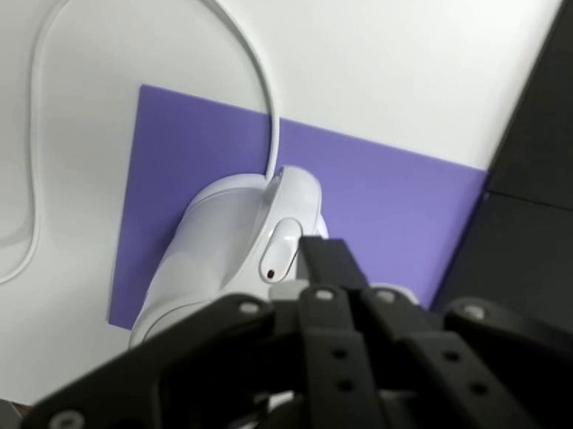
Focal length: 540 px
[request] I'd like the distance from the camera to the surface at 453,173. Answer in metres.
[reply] 0.455m
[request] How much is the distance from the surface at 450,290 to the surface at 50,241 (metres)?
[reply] 0.378m
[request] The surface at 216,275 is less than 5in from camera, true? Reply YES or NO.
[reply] NO
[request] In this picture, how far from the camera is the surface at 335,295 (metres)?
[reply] 0.129m
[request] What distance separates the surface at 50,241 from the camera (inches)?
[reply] 20.3in
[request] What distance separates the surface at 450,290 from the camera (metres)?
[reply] 0.495m
